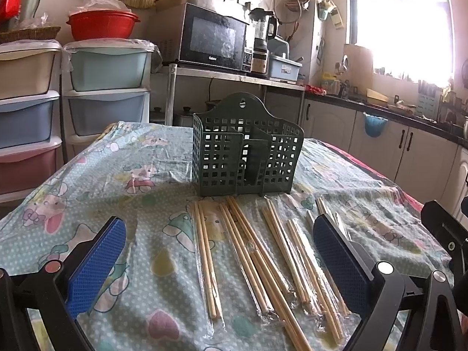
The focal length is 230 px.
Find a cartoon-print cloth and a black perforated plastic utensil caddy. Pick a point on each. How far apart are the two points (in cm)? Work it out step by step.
Cartoon-print cloth: pixel (146, 314), depth ~ 14.8 cm
Black perforated plastic utensil caddy: pixel (246, 151), depth ~ 35.8 cm
Gap in the image plane ~ 17.1 cm
Depth gap = 35.8 - 14.8 = 21.0 cm
Straight-line distance = sqrt(gap in the image plane**2 + depth gap**2) = sqrt(17.1**2 + 21.0**2) = 27.1 cm
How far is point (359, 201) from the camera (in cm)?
37.1
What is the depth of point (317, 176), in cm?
47.6
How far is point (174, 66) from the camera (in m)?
0.804
